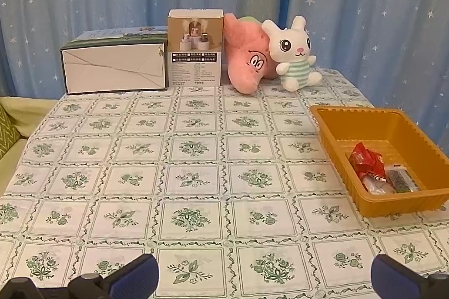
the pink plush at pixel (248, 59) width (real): 4 inches
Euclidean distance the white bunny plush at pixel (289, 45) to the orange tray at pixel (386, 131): 12 inches
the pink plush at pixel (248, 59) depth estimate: 30 inches
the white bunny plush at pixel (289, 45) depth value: 29 inches
